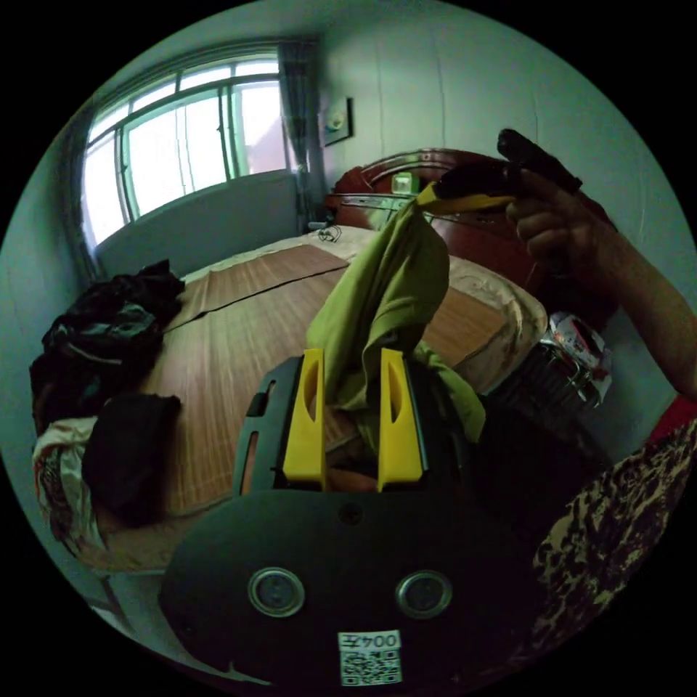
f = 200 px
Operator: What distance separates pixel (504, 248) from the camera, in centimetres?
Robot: 82.9
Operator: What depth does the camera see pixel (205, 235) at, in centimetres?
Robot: 197.2
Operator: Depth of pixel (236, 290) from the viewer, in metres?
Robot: 1.072
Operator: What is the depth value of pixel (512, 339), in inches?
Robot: 27.5
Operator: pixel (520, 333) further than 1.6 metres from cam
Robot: no
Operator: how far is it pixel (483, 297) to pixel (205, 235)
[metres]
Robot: 3.066
